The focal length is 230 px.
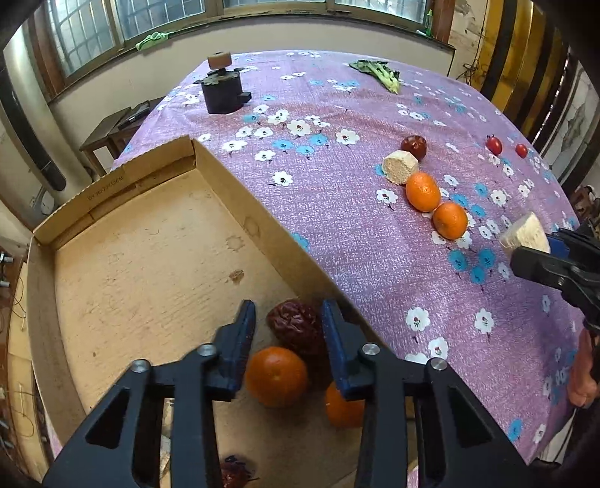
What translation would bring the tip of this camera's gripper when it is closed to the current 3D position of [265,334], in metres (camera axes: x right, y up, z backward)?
(-0.014, -0.019, -0.005)

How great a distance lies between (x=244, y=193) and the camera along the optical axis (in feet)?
0.53

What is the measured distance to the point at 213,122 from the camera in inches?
10.59

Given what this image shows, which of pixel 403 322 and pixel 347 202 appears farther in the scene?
pixel 347 202

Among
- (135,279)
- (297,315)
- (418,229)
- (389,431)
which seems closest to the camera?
(389,431)

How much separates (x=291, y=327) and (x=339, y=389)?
53 millimetres

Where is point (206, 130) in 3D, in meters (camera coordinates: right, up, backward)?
(-0.106, 0.150, -0.260)

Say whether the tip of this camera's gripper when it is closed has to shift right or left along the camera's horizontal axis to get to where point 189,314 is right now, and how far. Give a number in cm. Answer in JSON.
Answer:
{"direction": "left", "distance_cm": 6.5}

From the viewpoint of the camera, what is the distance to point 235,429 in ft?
0.33

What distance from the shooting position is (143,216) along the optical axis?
0.593 feet

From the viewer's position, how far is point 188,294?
147 mm

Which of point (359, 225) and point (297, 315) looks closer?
point (297, 315)

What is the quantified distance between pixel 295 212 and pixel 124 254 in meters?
0.15

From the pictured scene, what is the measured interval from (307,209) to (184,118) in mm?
250

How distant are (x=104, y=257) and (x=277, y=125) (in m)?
0.24

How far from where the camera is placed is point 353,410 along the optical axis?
0.09 m

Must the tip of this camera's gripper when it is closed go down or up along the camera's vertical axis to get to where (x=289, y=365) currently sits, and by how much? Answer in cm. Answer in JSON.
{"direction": "down", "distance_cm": 2.4}

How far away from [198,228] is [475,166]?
0.34 m

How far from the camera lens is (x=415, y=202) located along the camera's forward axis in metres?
0.18

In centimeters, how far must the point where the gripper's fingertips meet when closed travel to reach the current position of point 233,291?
4.2

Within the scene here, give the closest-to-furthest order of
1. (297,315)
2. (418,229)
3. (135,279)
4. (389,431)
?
(389,431) < (297,315) < (135,279) < (418,229)

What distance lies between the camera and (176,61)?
0.87 m

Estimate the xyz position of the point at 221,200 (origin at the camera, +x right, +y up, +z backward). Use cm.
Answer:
(-5.9, 4.0, -19.2)

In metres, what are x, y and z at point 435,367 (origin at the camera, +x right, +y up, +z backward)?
(0.053, -0.044, -0.063)

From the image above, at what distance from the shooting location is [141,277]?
15.0 centimetres

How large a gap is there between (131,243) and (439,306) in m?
0.25
